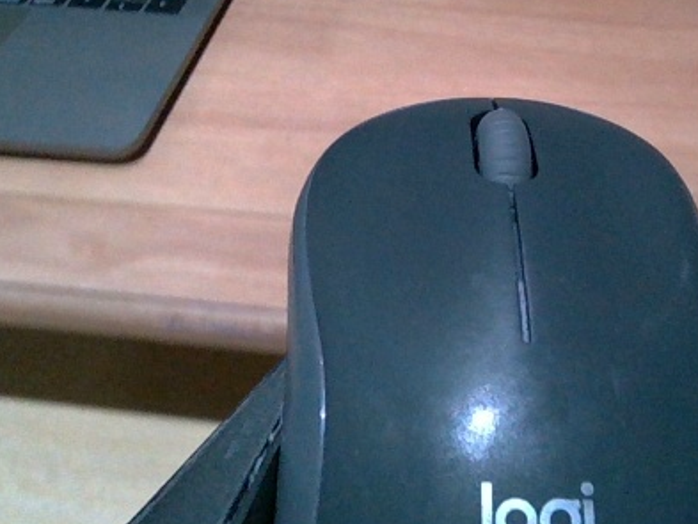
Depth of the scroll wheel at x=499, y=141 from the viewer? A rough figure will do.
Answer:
It's about 9 cm away.
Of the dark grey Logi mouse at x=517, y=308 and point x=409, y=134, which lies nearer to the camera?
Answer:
The dark grey Logi mouse at x=517, y=308 is closer.
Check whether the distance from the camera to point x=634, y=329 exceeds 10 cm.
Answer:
no
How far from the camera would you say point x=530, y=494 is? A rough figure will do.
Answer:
About 7 cm.
